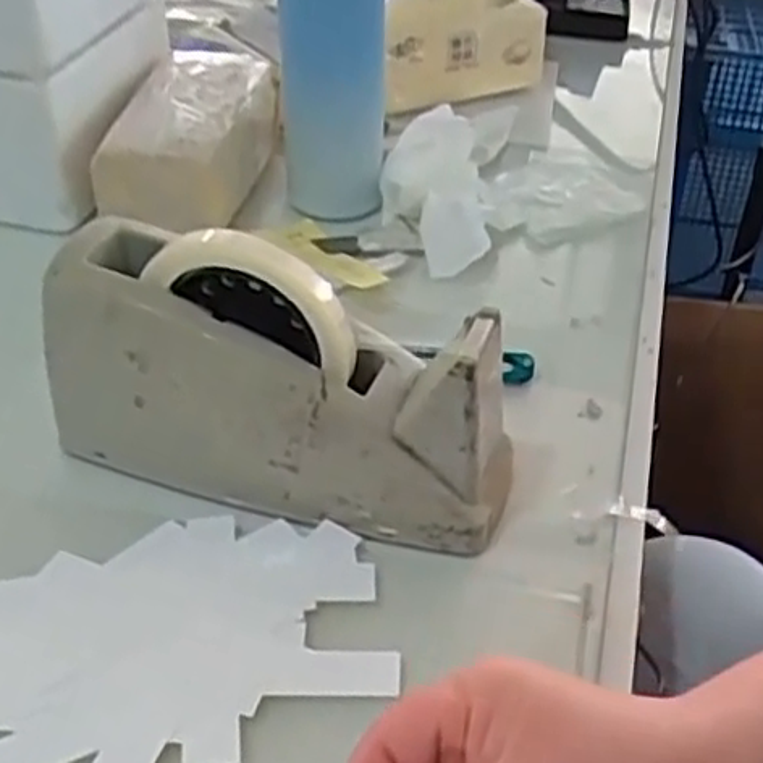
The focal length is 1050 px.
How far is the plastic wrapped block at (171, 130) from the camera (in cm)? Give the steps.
Edges: (98, 146), (274, 146)
Real size ≈ 11.5 cm
Apparent size = 274 - 98 = 176 px
Depth = focal length · real size / apparent size = 1050 · 11.5 / 176 = 68.6 cm
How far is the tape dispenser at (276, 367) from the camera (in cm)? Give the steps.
Edges: (44, 323), (511, 440)
Real size ≈ 22.0 cm
Apparent size = √((511 - 44)² + (440 - 323)²) = 481 px
Depth = focal length · real size / apparent size = 1050 · 22.0 / 481 = 48.0 cm
